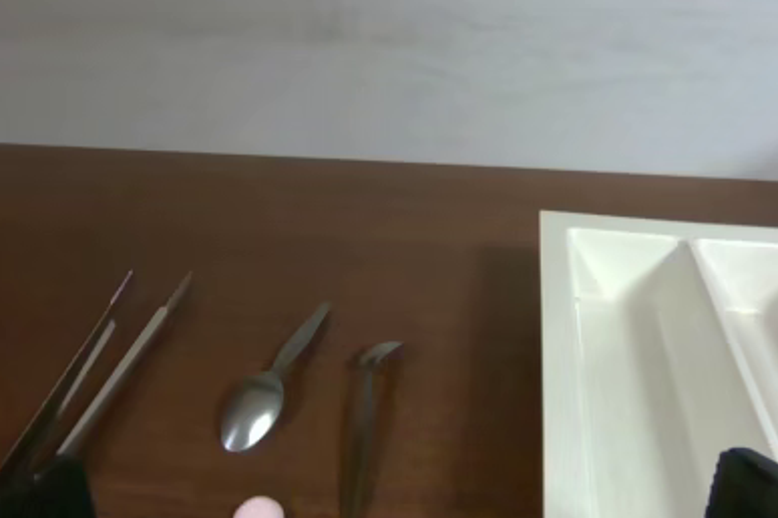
What's the spacing between the jaw tips and the spoon at pixel <254, 404>?

The fingertips are 10 in from the spoon at pixel <254, 404>.

